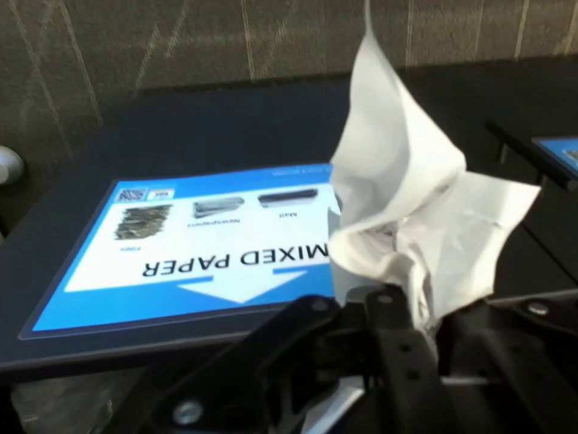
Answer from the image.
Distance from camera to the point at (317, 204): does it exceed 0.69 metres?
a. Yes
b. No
b
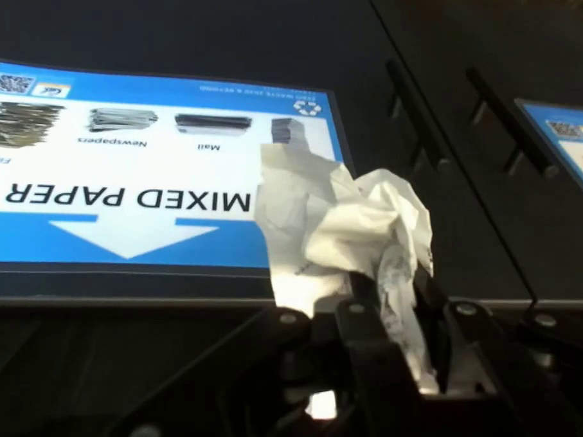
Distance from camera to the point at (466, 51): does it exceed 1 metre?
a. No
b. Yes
a
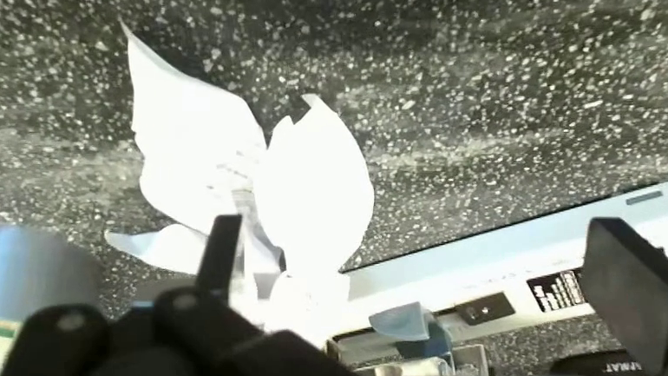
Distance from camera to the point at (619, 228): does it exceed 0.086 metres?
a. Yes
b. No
a
